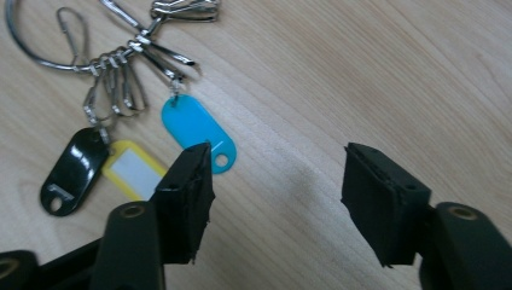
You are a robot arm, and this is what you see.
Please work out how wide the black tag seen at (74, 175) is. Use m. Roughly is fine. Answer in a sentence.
Width-wise, the black tag seen at (74, 175) comes in at 0.02 meters.
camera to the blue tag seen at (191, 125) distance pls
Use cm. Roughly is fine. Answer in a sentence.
From the viewpoint of this photo, the blue tag seen at (191, 125) is 14 centimeters away.
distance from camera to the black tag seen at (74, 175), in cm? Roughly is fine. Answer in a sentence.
Looking through the camera, the black tag seen at (74, 175) is about 13 centimeters away.
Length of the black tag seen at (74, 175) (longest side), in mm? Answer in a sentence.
Taking its longest dimension, the black tag seen at (74, 175) measures about 44 millimeters.
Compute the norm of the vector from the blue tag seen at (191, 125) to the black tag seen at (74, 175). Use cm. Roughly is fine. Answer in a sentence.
Measured point to point, the blue tag seen at (191, 125) and the black tag seen at (74, 175) are 6 centimeters apart.
